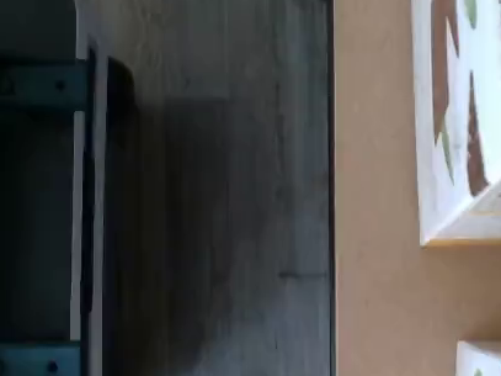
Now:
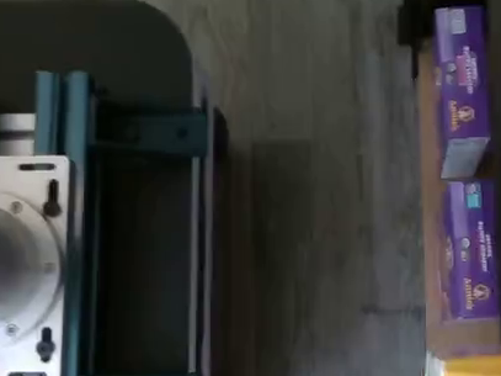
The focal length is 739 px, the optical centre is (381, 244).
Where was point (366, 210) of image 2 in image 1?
[285, 171]
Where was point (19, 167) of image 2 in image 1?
out of view
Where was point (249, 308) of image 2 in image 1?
[162, 273]
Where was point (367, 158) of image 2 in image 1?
[286, 118]
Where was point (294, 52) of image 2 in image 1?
[211, 4]
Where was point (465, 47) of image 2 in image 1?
hidden
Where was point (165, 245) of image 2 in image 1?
[46, 205]
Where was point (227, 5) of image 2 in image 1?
out of view
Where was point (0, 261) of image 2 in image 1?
out of view
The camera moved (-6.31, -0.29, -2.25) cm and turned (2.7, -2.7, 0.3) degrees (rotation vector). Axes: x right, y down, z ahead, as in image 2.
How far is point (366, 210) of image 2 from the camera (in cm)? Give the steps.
Match in image 1: (285, 171)
Lens distortion: small
Without the rotation = (285, 171) rotated by (-2.7, 2.7, -0.3) degrees = (320, 207)
Shift in x = 320 - 366 = -46 px
Pixels from centre = 320 - 381 = -61 px
Depth = (focal length · move right - pixels from centre · move ahead) / shift = (739 · (-6.31) - (-61) · (-2.25)) / (-46) = (-4663.09 - 137.25) / (-46) = -4800.34 / (-46) = 104.4 cm
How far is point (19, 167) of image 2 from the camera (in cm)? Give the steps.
Match in image 1: out of view, so can't triangulate
Estimated depth ≈ 62.0 cm
